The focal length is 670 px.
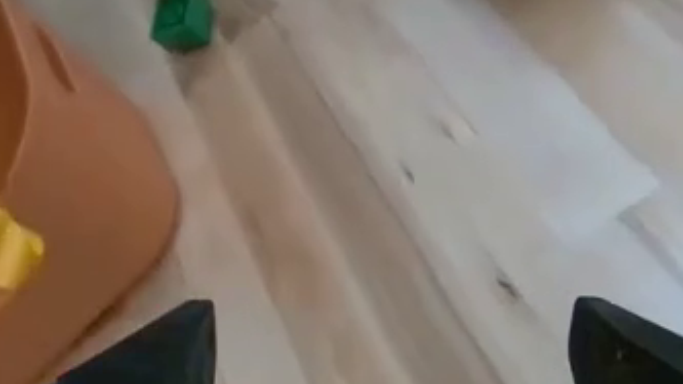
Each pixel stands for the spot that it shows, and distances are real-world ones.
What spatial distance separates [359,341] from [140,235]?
5.40 inches

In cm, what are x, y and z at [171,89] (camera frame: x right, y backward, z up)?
(-11.2, -43.4, 6.7)

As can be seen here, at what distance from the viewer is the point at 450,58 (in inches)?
13.27

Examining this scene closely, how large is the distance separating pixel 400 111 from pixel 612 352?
25.7cm

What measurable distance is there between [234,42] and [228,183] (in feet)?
0.323

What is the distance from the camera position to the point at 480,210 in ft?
0.984

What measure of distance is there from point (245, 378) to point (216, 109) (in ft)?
0.544

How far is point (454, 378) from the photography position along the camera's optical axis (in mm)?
278

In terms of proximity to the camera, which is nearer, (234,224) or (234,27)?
(234,224)

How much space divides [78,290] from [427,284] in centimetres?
18.2

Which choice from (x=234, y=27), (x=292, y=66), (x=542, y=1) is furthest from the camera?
(x=234, y=27)

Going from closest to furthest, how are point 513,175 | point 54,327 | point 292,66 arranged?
1. point 513,175
2. point 54,327
3. point 292,66

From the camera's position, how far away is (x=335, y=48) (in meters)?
0.377

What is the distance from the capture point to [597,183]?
0.914 ft

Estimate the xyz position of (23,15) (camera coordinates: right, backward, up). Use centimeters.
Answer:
(-16.7, -34.6, 9.3)

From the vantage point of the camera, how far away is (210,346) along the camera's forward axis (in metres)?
0.102

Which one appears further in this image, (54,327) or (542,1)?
(54,327)

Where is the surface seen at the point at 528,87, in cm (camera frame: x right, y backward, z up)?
(8.6, -31.0, 4.8)

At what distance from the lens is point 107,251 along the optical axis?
342 mm

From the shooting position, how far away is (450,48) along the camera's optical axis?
33.9 centimetres

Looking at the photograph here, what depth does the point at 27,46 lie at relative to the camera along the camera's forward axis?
1.041 feet

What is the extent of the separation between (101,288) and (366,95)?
0.176 metres

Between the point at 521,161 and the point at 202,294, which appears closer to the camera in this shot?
the point at 521,161
